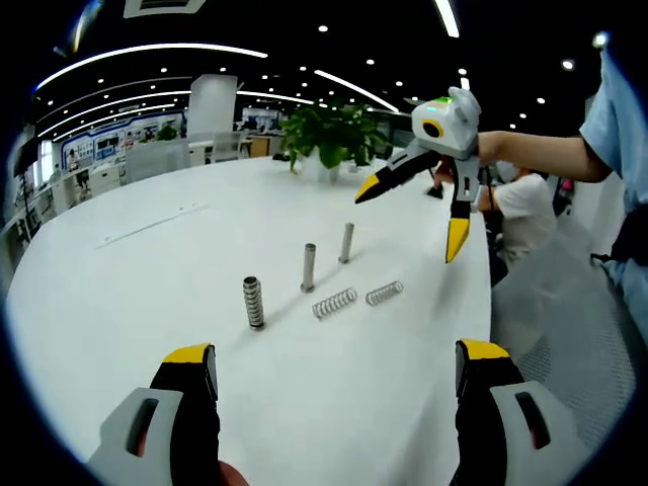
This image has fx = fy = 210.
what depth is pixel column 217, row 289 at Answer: About 22.7 cm
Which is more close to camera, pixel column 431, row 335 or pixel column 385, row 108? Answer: Pixel column 431, row 335
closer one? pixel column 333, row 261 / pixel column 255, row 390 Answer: Pixel column 255, row 390
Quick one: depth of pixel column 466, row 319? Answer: About 22.7 cm
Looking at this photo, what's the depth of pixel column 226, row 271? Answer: About 25.6 cm
